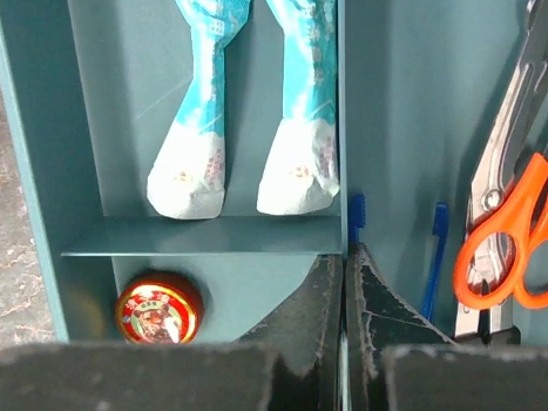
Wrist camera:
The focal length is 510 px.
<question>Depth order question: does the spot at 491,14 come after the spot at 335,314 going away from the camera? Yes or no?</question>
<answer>yes</answer>
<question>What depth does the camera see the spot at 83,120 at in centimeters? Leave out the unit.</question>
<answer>14.6</answer>
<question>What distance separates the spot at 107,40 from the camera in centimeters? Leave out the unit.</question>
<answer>14.3</answer>
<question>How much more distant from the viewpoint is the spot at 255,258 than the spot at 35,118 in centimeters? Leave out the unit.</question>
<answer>2.8</answer>
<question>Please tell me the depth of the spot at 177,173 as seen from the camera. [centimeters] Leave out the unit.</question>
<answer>14.4</answer>
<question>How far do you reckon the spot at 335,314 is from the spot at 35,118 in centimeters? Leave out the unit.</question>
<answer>8.8</answer>
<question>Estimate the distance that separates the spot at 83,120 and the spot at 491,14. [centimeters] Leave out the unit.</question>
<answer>11.5</answer>
